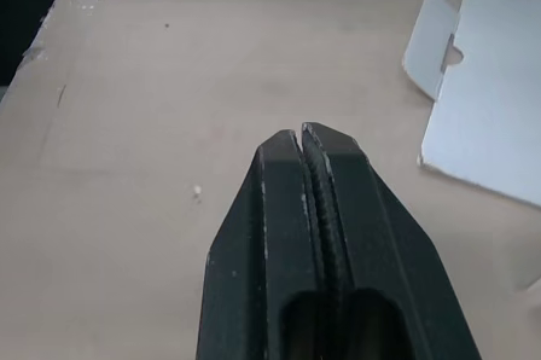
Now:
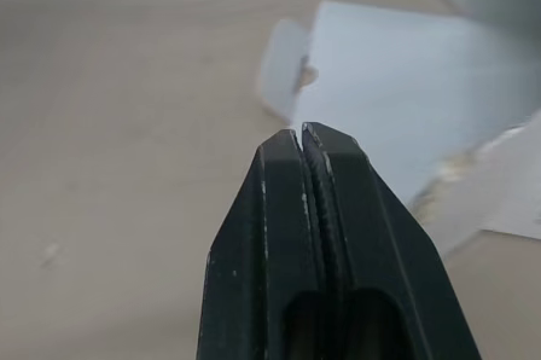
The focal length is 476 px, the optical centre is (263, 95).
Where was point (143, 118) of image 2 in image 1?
[284, 78]
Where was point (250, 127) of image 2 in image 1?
[394, 101]
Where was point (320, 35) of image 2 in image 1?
[468, 16]
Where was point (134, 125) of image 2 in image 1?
[276, 83]
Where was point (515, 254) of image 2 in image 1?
out of view
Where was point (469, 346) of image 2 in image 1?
on the gripper
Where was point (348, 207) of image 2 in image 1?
on the gripper
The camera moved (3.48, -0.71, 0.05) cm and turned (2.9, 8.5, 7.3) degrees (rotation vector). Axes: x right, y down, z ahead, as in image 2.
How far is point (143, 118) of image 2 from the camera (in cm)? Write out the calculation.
Match in image 1: (284, 78)
Lens distortion: small
Without the rotation = (284, 78) rotated by (-2.9, -8.5, -7.3) degrees = (213, 104)
Parallax in x = 213 − 143 = 70 px
Pixels from centre = 213 − 263 = -50 px
Depth = (focal length × move right − pixels from centre × move ahead) ÷ parallax = (476 × 3.48 − (-50) × 0.05) ÷ 70 = (1656.48 − (-2.5)) ÷ 70 = 1658.98 ÷ 70 = 23.7 cm
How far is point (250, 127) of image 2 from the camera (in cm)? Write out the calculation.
Match in image 1: (394, 101)
Lens distortion: small
Without the rotation = (394, 101) rotated by (-2.9, -8.5, -7.3) degrees = (322, 113)
Parallax in x = 322 − 250 = 72 px
Pixels from centre = 322 − 263 = 59 px
Depth = (focal length × move right − pixels from centre × move ahead) ÷ parallax = (476 × 3.48 − 59 × 0.05) ÷ 72 = (1656.48 − 2.95) ÷ 72 = 1653.53 ÷ 72 = 23.0 cm
